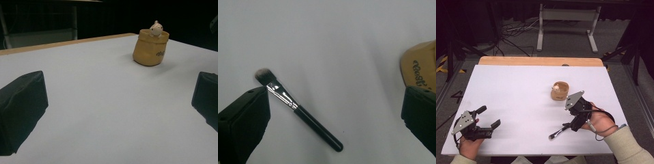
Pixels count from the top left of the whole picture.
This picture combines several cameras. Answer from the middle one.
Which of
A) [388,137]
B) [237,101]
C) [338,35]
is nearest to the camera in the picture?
[237,101]

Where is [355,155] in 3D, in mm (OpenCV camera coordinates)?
(36, 91, 185)

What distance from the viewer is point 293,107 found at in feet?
0.600

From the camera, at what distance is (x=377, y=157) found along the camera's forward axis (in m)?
0.189

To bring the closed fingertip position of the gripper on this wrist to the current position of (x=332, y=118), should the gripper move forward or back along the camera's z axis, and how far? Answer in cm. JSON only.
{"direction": "forward", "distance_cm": 7.8}

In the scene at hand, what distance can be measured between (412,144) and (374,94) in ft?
0.269

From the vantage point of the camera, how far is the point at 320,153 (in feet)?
0.588

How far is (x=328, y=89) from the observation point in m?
0.198

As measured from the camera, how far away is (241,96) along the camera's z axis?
78 millimetres

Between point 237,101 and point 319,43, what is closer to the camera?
point 237,101

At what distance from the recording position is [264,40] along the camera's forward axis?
199 mm

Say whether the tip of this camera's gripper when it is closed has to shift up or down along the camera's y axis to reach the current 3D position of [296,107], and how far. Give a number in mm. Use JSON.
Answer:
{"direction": "down", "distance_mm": 24}

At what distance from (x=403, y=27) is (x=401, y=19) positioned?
0.53 inches

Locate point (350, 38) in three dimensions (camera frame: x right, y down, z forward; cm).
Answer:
(3.5, -6.4, 22.0)

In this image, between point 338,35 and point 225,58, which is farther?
point 338,35

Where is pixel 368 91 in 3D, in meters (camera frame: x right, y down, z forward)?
(0.057, 0.013, 0.207)

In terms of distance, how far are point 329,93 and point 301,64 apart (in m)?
0.055

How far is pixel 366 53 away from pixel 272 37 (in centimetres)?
13.5

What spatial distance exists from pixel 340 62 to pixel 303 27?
0.242ft

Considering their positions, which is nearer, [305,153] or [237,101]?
[237,101]

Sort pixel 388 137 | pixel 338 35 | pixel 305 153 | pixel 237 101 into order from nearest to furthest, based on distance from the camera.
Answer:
pixel 237 101, pixel 305 153, pixel 388 137, pixel 338 35

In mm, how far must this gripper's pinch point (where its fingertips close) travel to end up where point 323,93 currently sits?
84

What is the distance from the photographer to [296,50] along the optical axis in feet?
0.665

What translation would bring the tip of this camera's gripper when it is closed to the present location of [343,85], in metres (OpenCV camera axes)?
(0.017, -0.001, 0.090)

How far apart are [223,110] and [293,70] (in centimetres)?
13.5

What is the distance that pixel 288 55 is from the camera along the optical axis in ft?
0.655

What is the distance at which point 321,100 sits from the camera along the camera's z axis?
19.4 centimetres
